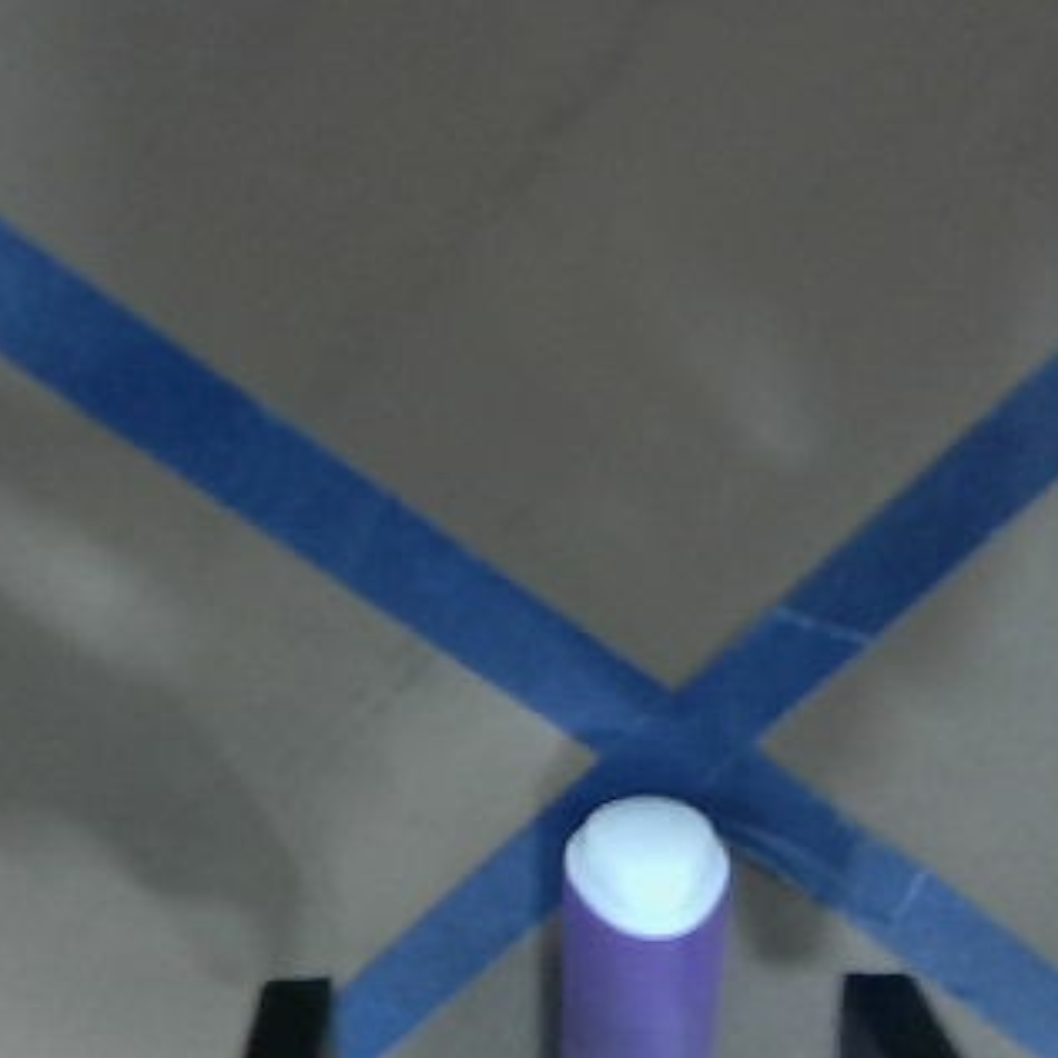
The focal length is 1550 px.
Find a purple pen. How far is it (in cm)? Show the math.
Location: (644, 915)
Opposite edges: (560, 1048), (710, 1052)
Size in pixels = √((710 − 560)² + (1052 − 1048)²) = 150 px
Physical size ≈ 1.5 cm
Depth = focal length × physical size ÷ size in pixels = 1550 × 1.5 ÷ 150 = 15.5 cm
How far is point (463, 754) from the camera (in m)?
0.15
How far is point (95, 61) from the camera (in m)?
0.12
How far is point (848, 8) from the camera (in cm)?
11.6
